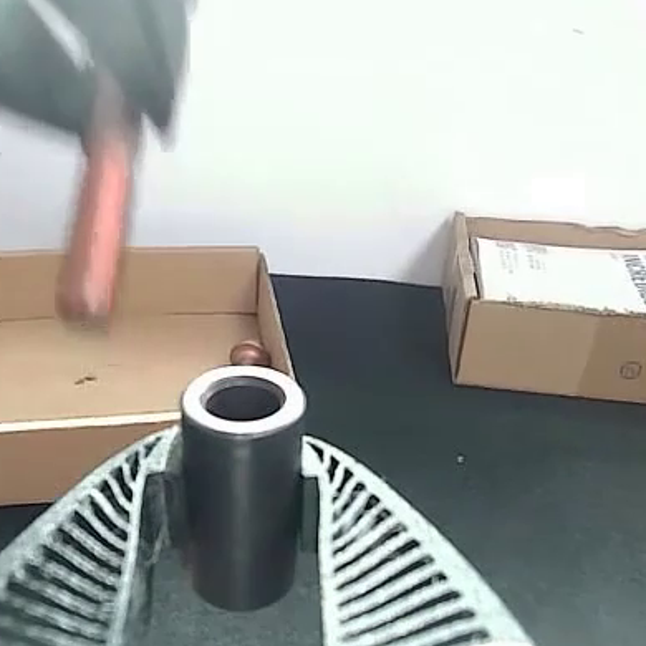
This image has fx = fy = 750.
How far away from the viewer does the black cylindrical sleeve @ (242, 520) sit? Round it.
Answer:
12 cm
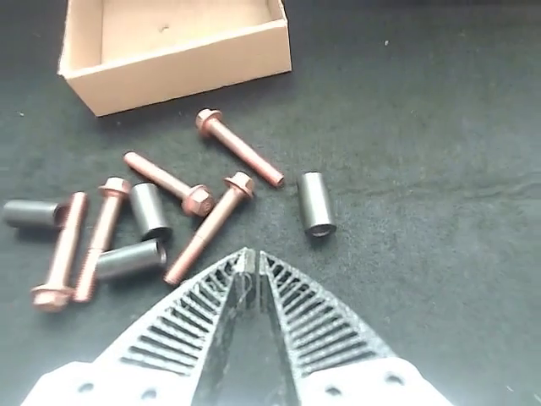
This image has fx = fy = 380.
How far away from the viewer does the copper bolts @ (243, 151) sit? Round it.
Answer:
25 cm
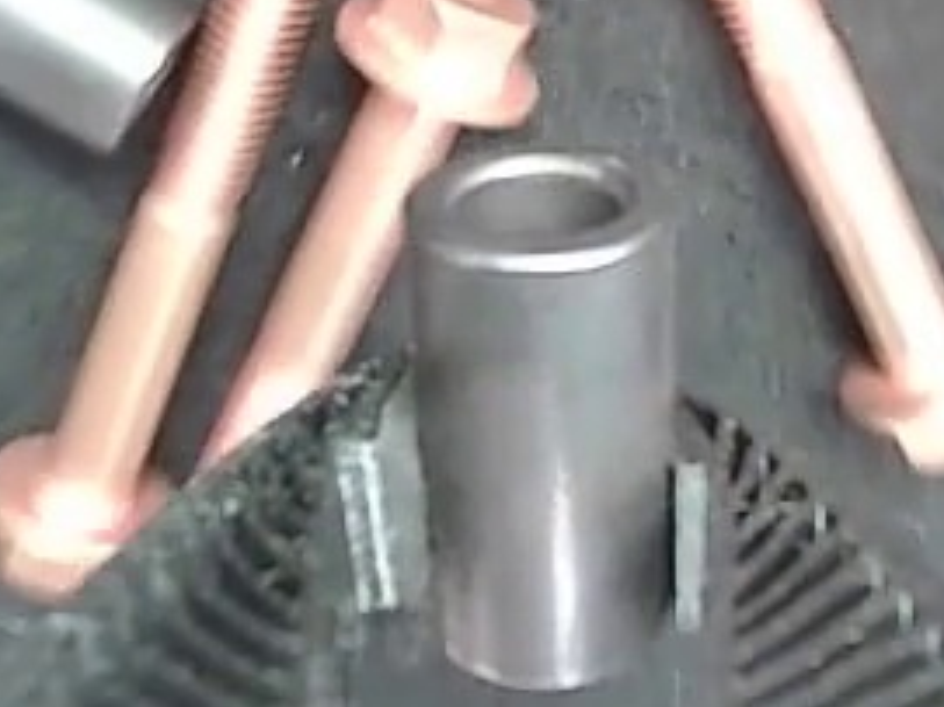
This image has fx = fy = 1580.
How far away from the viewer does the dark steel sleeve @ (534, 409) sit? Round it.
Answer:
12 cm
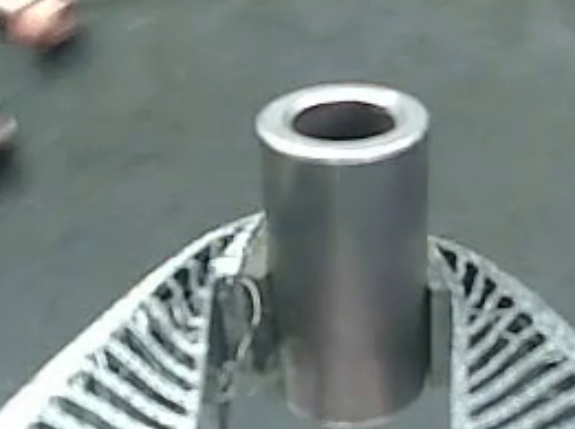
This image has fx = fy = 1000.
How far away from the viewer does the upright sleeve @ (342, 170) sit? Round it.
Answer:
12 cm
